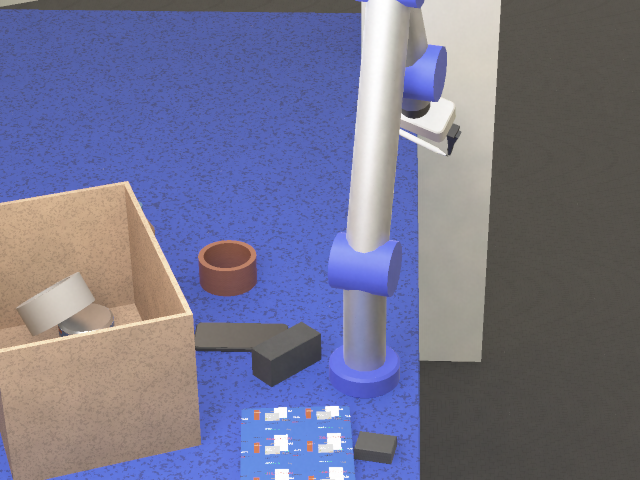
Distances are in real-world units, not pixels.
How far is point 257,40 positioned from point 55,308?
1.206 meters

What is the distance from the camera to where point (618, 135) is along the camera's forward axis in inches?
180.50

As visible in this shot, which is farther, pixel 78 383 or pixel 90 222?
pixel 90 222

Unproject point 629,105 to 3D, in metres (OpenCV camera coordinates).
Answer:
(0.949, -0.412, 4.751)

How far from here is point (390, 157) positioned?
2116 millimetres

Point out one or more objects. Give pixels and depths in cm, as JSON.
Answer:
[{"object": "phone", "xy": [234, 335], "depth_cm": 236.8}, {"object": "block", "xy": [375, 447], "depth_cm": 211.7}]

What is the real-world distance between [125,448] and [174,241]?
57.6cm

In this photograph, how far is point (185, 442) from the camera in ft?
7.044

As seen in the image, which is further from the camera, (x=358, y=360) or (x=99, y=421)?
(x=358, y=360)

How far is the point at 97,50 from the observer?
327.8 cm

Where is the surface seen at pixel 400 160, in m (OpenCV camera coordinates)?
(0.148, -0.146, 2.854)

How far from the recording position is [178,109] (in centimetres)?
303.9

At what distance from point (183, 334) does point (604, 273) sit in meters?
2.099

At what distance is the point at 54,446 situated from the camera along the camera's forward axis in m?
2.076

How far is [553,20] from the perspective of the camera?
530.4 cm

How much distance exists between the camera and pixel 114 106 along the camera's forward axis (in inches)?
120.21

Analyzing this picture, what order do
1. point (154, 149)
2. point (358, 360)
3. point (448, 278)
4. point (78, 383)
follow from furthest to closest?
1. point (448, 278)
2. point (154, 149)
3. point (358, 360)
4. point (78, 383)

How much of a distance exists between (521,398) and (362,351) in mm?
1359
